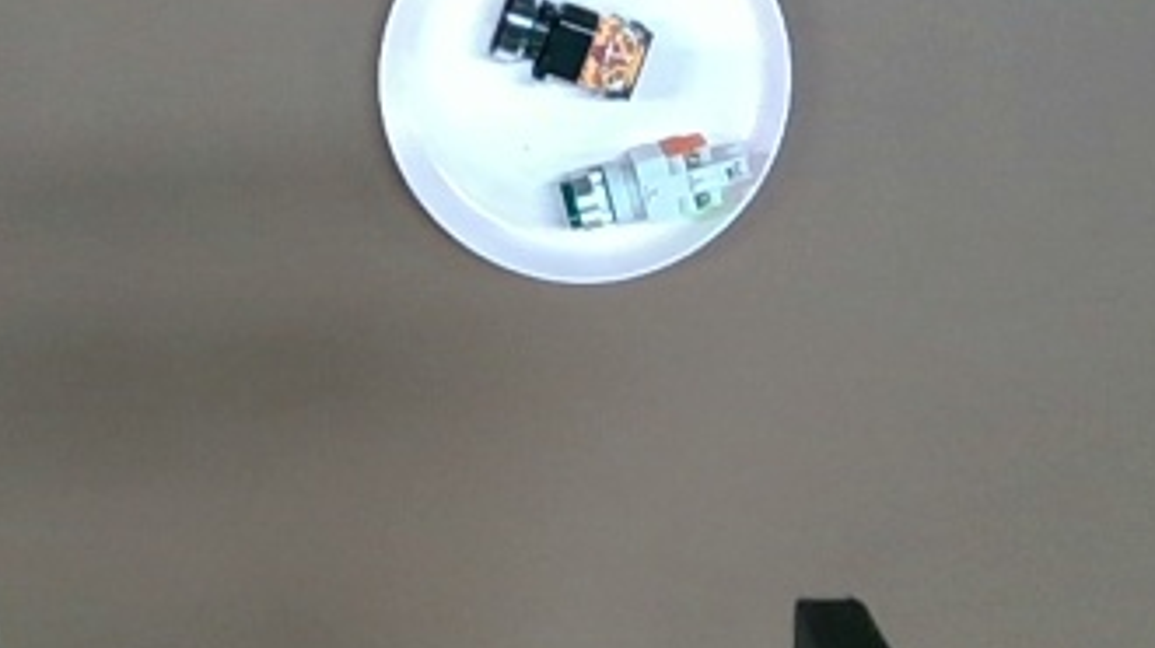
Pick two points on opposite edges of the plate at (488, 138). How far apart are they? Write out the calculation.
Physical size ~ 18.5 cm
Edges: (379, 78), (789, 78)
Size in pixels = 789 - 379 = 410 px
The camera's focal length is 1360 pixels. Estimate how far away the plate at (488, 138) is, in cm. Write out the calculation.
Depth = focal length * physical size / size in pixels = 1360 * 18.5 / 410 = 61.4 cm
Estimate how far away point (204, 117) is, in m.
0.632
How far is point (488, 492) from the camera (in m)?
0.653
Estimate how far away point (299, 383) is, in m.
0.648
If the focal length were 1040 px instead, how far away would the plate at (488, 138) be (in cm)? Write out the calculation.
Depth = focal length * physical size / size in pixels = 1040 * 18.5 / 410 = 46.9 cm
